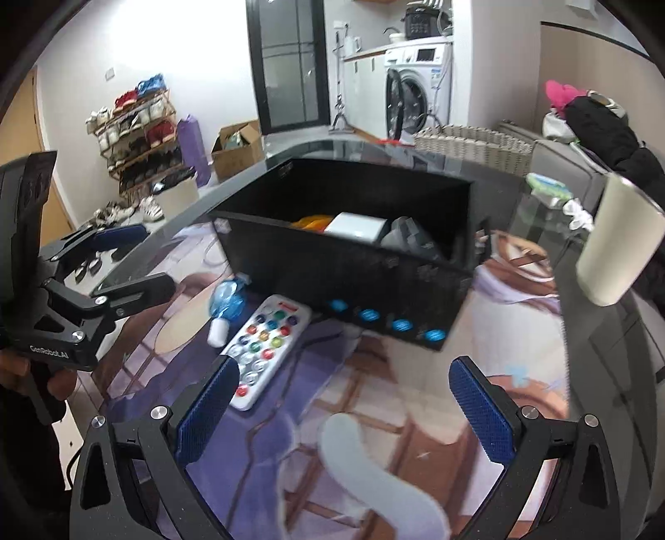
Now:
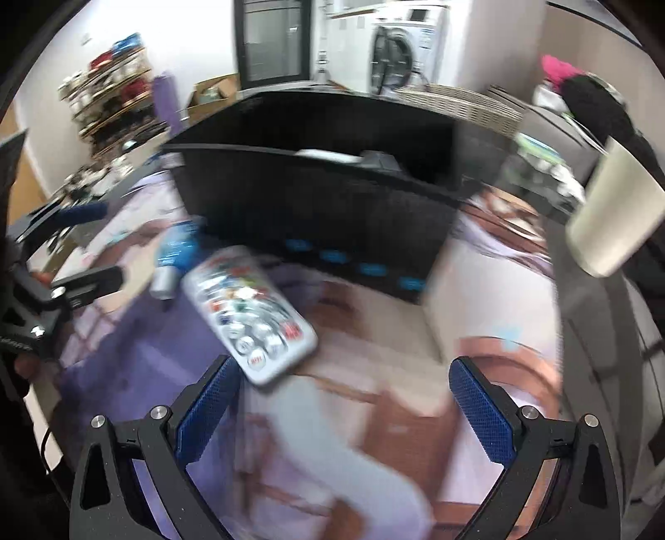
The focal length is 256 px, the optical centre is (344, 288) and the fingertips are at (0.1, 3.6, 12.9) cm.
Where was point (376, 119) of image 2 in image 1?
[396, 186]
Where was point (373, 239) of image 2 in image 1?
[398, 301]
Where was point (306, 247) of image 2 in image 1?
[342, 306]
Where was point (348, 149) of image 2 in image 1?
[373, 212]
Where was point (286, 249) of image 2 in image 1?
[325, 307]
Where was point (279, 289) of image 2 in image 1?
[320, 341]
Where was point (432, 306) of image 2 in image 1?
[452, 352]
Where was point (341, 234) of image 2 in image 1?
[373, 297]
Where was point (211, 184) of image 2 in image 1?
[253, 249]
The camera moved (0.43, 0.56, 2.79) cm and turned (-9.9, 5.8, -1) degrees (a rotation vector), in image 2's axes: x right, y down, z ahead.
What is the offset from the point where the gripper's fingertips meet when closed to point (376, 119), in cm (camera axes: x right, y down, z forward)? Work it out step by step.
Match in image 1: (396, 186)
Lens distortion: too large to triangulate
Estimated depth ≈ 16.5 cm
Right of the camera ≈ 2.4 cm
Down from the camera ≈ -13.0 cm
From the fingertips = (right, down, depth) - fingertips = (2.4, -13.0, 16.5) - (0.1, 3.6, 12.9) = (2.3, -16.6, 3.6) cm
Would closing now pinch that exact spot? no
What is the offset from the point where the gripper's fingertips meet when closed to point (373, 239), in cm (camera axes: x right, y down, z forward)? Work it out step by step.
Match in image 1: (398, 301)
Lens distortion: too large to triangulate
Estimated depth ≈ 11.6 cm
Right of the camera = (x - centre x) · depth / focal length = (373 - 344) · 11.6 / 256 = 1.3 cm
Down from the camera = (y - centre y) · depth / focal length = (239 - 288) · 11.6 / 256 = -2.2 cm
From the fingertips = (right, down, depth) - fingertips = (1.3, -2.2, 11.6) - (0.1, 3.6, 12.9) = (1.2, -5.8, -1.3) cm
Would closing now pinch that exact spot? no
